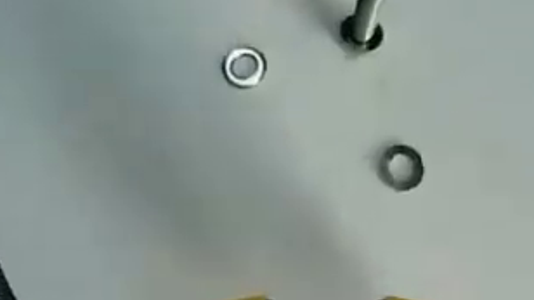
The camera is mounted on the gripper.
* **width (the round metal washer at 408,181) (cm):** 1.9
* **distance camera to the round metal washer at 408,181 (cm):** 14.6
